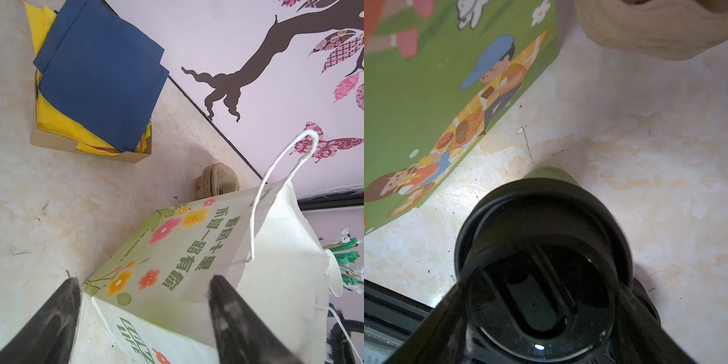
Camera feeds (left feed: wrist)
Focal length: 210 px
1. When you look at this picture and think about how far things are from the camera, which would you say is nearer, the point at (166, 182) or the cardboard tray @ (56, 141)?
the cardboard tray @ (56, 141)
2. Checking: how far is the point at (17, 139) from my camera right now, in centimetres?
~27.5 cm
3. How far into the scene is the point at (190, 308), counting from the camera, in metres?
~0.175 m
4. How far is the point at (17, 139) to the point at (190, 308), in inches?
~12.6 in
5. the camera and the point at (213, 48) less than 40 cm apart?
no
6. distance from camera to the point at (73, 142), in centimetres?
~29.9 cm
